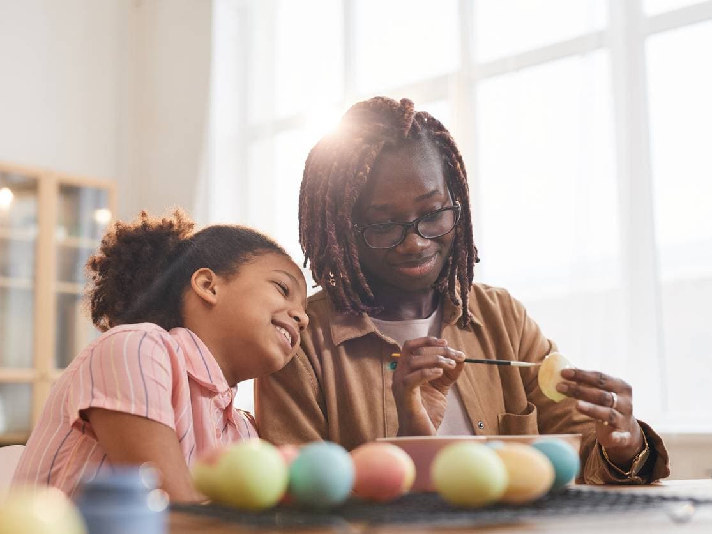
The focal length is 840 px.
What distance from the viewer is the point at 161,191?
198 inches

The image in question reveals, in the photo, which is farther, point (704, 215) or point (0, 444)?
point (0, 444)

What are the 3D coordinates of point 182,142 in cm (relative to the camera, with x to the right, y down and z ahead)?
(-102, -73, 496)

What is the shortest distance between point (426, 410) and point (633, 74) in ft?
6.86

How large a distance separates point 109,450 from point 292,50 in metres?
3.65

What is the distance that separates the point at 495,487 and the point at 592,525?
0.08m

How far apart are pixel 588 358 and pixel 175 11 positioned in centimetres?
343

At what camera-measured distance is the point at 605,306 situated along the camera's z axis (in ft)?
9.70

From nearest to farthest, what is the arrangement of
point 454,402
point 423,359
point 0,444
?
point 423,359 → point 454,402 → point 0,444

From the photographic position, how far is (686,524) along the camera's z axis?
605mm

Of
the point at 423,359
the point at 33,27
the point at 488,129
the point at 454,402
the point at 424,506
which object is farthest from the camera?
the point at 33,27

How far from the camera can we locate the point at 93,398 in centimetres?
102

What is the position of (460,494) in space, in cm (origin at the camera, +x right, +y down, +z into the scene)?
(8, 17, 64)

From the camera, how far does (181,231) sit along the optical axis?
5.06ft

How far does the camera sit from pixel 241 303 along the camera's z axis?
1.36 meters

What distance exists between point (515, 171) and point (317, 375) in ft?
6.43

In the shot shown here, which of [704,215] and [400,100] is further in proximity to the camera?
[704,215]

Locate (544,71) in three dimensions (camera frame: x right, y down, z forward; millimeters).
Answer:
(738, -765, 3272)

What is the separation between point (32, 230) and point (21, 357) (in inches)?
25.3

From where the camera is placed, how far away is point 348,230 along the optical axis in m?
1.55

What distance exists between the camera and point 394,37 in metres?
3.99

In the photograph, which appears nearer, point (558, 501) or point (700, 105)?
point (558, 501)

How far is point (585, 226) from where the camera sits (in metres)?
3.02
